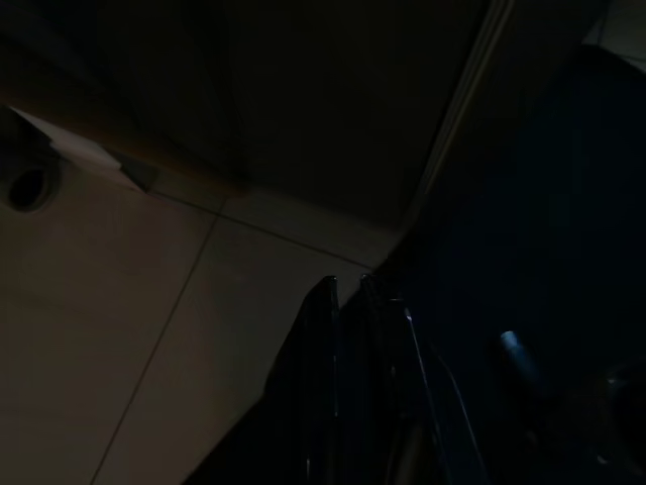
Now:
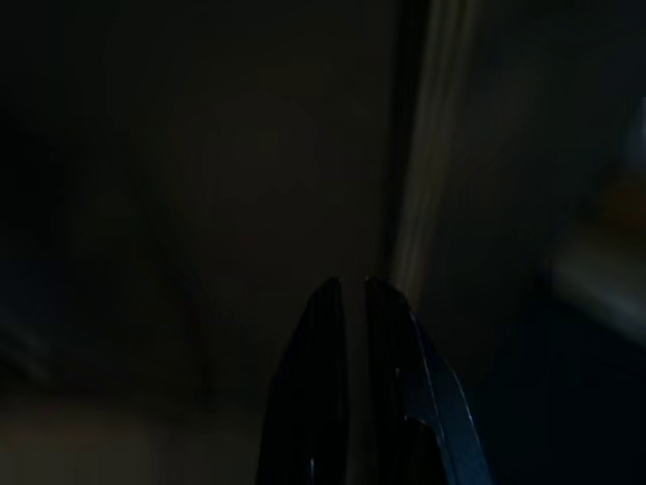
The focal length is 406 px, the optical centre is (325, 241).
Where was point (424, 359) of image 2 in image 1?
on the gripper
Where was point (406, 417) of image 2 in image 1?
on the gripper
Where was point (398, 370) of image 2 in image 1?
on the gripper
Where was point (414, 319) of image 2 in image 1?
on the gripper
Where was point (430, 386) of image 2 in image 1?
on the gripper
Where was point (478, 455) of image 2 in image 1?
on the gripper
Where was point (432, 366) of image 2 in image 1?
on the gripper
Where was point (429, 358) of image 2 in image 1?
on the gripper
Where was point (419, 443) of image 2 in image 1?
on the gripper
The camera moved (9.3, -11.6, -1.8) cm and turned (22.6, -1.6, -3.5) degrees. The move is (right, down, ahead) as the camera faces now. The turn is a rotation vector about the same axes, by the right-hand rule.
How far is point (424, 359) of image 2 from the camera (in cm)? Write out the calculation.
Same point in image 1: it moves with the camera, so can't triangulate
Depth ≈ 7.5 cm
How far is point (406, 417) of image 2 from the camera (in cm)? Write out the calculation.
Same point in image 1: it moves with the camera, so can't triangulate
Depth ≈ 6.5 cm
